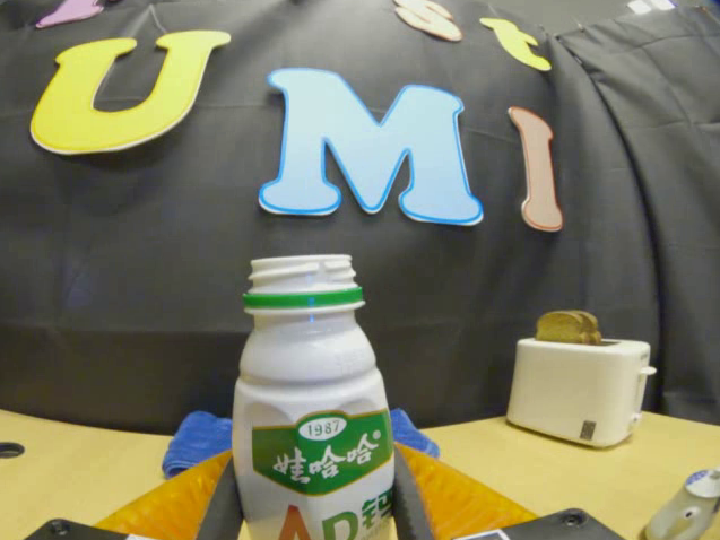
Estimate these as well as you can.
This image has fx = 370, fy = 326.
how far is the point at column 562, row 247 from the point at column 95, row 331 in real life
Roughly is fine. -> ~37 in
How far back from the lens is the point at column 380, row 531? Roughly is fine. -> ~4 in
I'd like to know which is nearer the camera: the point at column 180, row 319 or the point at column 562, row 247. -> the point at column 180, row 319
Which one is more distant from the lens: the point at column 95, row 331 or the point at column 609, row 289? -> the point at column 609, row 289
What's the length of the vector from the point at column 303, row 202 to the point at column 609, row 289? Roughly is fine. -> ~31 in
